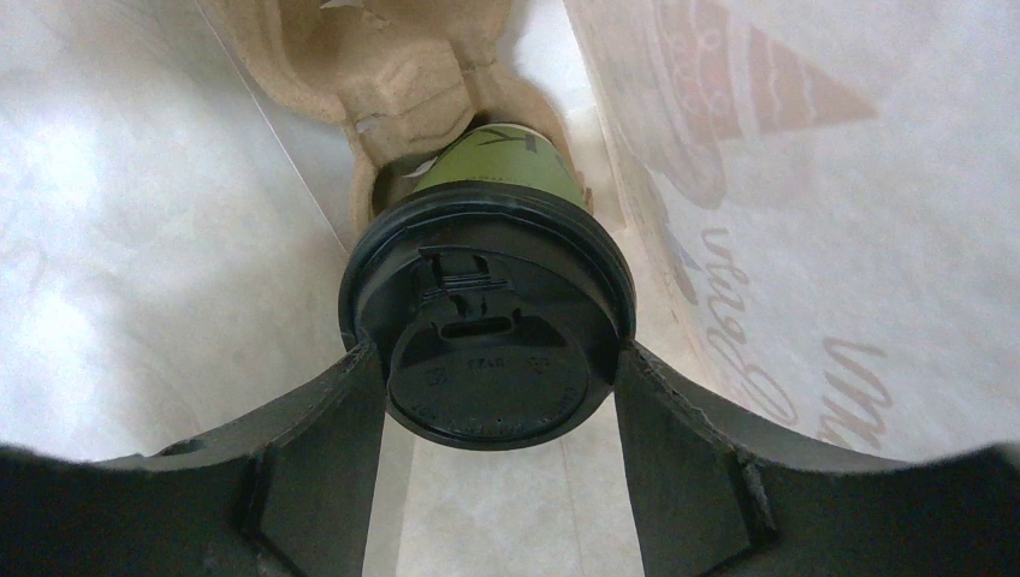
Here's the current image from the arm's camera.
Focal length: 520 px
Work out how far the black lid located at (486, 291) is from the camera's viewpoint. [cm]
Depth: 12.9 cm.
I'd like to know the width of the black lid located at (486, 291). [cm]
I'd put it at 8.1 cm.
